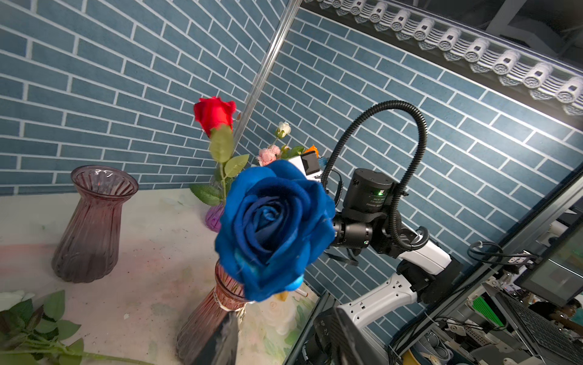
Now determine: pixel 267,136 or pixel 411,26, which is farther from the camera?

pixel 267,136

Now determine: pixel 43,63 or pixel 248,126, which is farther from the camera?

pixel 248,126

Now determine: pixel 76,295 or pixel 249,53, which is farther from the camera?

pixel 249,53

